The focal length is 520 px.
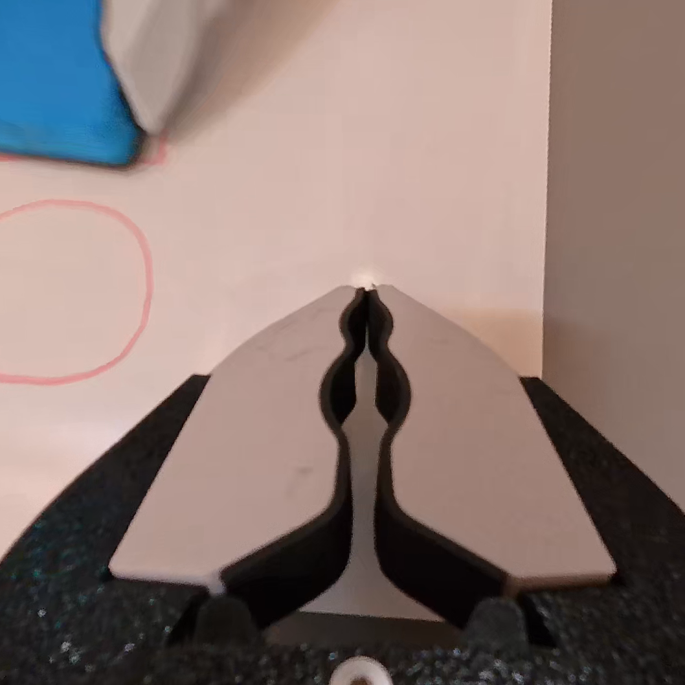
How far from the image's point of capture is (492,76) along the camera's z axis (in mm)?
158

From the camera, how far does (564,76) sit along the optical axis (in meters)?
0.159

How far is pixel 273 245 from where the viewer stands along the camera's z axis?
0.149m

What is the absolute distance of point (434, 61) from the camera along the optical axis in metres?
0.159

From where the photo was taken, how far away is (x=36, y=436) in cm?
14.1

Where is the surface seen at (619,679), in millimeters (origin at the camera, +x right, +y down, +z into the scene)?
(27, 32, 49)

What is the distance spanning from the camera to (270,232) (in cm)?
15.0

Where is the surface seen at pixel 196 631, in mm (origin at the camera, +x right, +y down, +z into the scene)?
(-16, 32, 59)

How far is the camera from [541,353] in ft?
0.480

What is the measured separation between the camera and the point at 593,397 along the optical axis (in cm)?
14.5

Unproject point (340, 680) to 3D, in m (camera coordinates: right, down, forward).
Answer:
(0.000, 0.033, 0.051)

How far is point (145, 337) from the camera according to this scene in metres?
0.145
